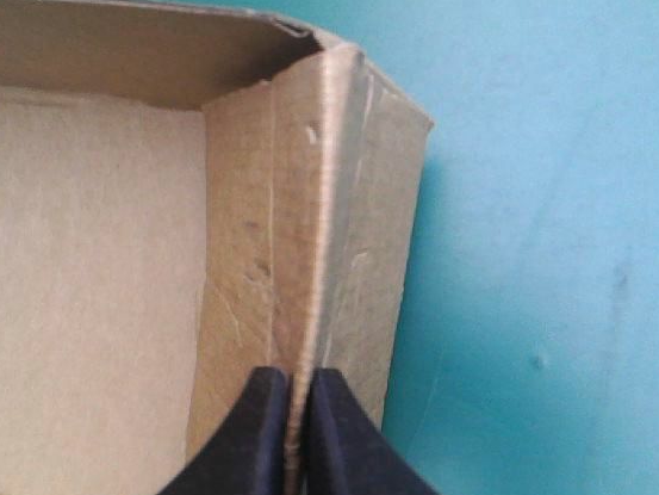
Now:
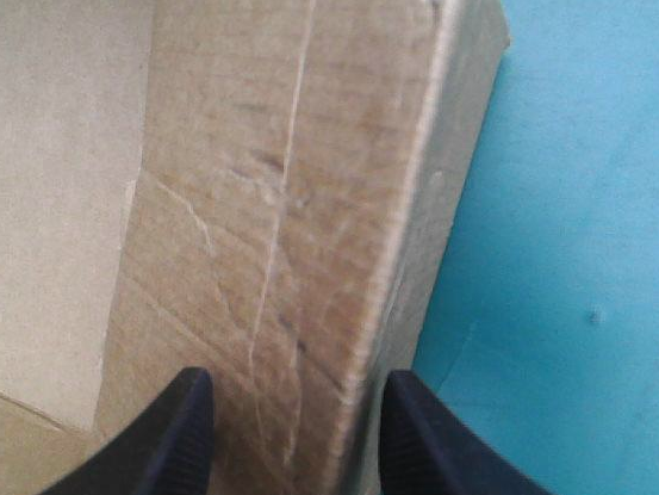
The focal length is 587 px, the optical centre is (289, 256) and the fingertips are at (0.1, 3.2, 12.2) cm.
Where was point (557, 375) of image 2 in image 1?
[511, 419]
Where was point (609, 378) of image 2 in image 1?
[558, 417]
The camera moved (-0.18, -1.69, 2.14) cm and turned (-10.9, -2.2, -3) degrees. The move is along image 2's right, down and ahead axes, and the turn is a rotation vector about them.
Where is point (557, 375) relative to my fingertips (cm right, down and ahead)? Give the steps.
Same point in image 1: (511, 419)
Lens distortion: small
Corrected for the turn = (511, 419) rotated by (10.9, 2.2, 3) degrees = (523, 317)
Parallax in y = 317 - 375 = -58 px
Pixels from centre = 317 - 256 = 61 px
Depth = (focal length * move down - pixels from centre * move ahead) / parallax = (587 * (-1.69) - 61 * 2.14) / (-58) = (-992.03 - 130.54) / (-58) = -1122.57 / (-58) = 19.4 cm
Right of the camera = (x - centre x) * depth / focal length = (557 - 289) * 19.4 / 587 = 8.9 cm
Down from the camera = (y - centre y) * depth / focal length = (375 - 256) * 19.4 / 587 = 3.9 cm
From the fingertips = (right, down, depth) - fingertips = (8.9, 3.9, 19.4) - (0.1, 3.2, 12.2) = (8.8, 0.7, 7.2) cm
Between the fingers? no
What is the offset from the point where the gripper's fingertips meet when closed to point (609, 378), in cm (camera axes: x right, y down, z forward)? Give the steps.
Same point in image 1: (558, 417)
Lens distortion: small
Corrected for the turn = (558, 417) rotated by (10.9, 2.2, 3) degrees = (570, 317)
Parallax in y = 317 - 378 = -61 px
Pixels from centre = 317 - 256 = 61 px
Depth = (focal length * move down - pixels from centre * move ahead) / parallax = (587 * (-1.69) - 61 * 2.14) / (-61) = (-992.03 - 130.54) / (-61) = -1122.57 / (-61) = 18.4 cm
Right of the camera = (x - centre x) * depth / focal length = (609 - 289) * 18.4 / 587 = 10.0 cm
Down from the camera = (y - centre y) * depth / focal length = (378 - 256) * 18.4 / 587 = 3.8 cm
From the fingertips = (right, down, depth) - fingertips = (10.0, 3.8, 18.4) - (0.1, 3.2, 12.2) = (9.9, 0.6, 6.2) cm
Between the fingers? no
